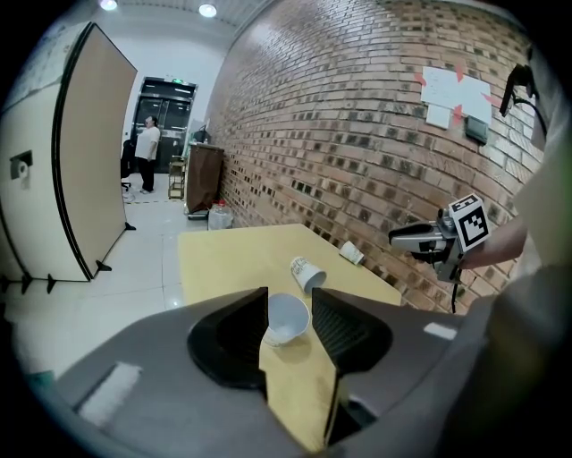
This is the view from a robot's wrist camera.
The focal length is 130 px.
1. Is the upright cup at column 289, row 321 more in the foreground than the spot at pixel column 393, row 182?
yes
